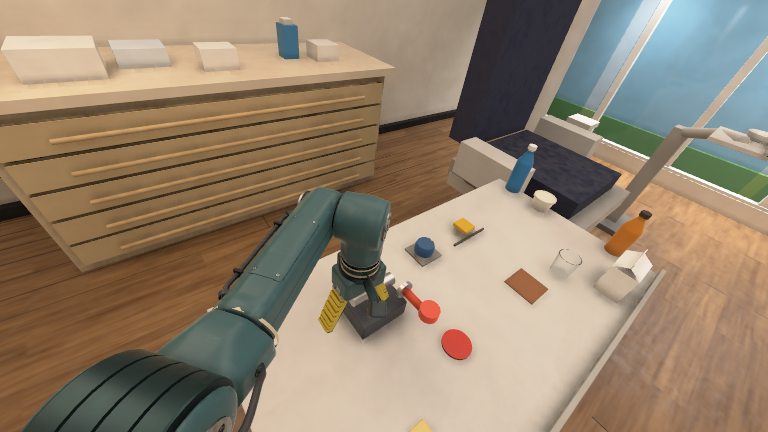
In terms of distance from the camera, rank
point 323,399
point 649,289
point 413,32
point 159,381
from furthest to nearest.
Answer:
point 413,32 → point 649,289 → point 323,399 → point 159,381

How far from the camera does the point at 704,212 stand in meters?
2.95

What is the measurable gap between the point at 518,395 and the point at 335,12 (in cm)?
279.2

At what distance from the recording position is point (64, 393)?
162mm

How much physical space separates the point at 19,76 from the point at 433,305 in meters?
1.84

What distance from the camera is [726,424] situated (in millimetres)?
1447

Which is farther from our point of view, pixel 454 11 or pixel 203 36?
pixel 454 11

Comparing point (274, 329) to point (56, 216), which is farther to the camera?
point (56, 216)

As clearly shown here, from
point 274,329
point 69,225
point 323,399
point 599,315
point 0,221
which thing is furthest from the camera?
point 0,221

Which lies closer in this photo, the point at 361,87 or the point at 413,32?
the point at 361,87

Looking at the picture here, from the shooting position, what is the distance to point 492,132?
1.77 meters

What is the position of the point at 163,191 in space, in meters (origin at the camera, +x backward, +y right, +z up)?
(-1.637, -1.217, 0.135)

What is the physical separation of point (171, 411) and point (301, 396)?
471 mm

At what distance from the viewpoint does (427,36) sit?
10.210 feet

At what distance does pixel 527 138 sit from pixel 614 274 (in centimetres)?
125.1

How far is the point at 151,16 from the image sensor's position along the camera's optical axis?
178.2cm

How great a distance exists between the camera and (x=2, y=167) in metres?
1.23

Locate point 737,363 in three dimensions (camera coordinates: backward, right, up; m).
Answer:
(-1.709, 2.038, -0.850)

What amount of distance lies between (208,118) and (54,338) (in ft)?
4.11

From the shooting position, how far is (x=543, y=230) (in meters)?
1.04

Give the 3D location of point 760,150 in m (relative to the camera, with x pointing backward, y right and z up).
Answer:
(-1.593, 2.022, 0.352)

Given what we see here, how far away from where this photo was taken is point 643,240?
248.7cm

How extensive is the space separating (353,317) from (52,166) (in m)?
1.58
